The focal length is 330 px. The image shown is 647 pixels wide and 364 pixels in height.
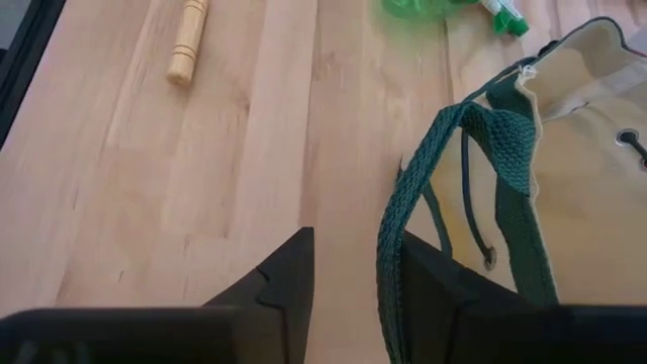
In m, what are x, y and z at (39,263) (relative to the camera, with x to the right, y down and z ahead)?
(-0.164, 0.046, 0.189)

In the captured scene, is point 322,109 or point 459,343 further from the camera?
point 322,109

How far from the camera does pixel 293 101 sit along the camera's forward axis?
26.5cm

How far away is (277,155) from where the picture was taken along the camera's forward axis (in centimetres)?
24.6

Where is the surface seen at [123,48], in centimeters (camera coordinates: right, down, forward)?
(-14.9, -10.3, 24.6)

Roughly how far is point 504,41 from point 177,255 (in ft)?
1.24

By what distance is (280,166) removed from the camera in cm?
24.4

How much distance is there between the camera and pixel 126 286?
196 millimetres

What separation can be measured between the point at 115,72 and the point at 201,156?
91 mm

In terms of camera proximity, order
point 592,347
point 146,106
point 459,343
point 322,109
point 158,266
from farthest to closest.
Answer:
point 322,109
point 146,106
point 158,266
point 459,343
point 592,347

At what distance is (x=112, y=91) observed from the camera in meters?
0.23

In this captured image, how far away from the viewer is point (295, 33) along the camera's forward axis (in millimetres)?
288

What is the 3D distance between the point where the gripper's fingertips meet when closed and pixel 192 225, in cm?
14.3

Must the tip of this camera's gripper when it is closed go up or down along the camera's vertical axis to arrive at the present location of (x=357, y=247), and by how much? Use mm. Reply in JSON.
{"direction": "down", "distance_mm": 27}

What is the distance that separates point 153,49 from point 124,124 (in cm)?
6.8

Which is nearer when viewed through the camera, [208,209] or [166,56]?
[208,209]

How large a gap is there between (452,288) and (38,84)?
285 millimetres

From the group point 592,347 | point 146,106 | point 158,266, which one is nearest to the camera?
point 592,347

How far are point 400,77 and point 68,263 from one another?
11.30 inches

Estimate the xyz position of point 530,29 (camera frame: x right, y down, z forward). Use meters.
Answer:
(0.237, -0.175, 0.368)

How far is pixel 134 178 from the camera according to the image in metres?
0.22

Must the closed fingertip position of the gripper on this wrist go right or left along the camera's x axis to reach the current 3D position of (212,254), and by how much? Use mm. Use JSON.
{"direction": "left", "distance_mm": 81}

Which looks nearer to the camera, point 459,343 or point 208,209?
point 459,343

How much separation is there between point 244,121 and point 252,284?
20.1cm

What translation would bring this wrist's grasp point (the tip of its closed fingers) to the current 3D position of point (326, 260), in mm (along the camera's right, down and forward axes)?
(-7, 35, 120)

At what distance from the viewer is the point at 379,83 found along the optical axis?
29.2 cm

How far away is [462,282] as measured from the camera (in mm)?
69
